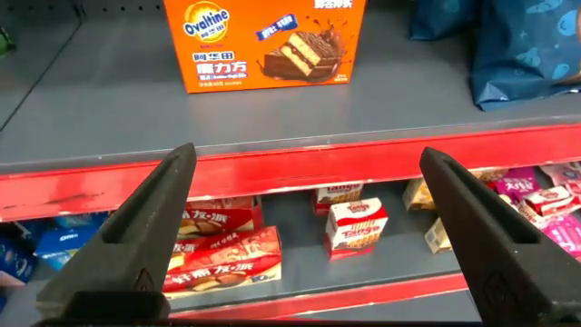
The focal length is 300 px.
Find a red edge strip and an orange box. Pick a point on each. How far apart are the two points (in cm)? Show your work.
Red edge strip: pixel (394, 292), depth ≈ 60.1 cm
Orange box: pixel (259, 44), depth ≈ 28.2 cm
Offset in the image plane ≈ 44.7 cm
Depth offset = 60.1 - 28.2 = 31.9 cm
Straight-line distance = sqrt(offset in the image plane^2 + depth offset^2) = sqrt(44.7^2 + 31.9^2) = 54.9 cm
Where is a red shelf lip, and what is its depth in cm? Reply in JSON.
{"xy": [51, 193], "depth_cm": 24.9}
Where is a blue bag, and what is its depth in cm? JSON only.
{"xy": [442, 17], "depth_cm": 37.7}
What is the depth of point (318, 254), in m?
0.619
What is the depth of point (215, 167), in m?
0.260
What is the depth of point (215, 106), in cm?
29.8
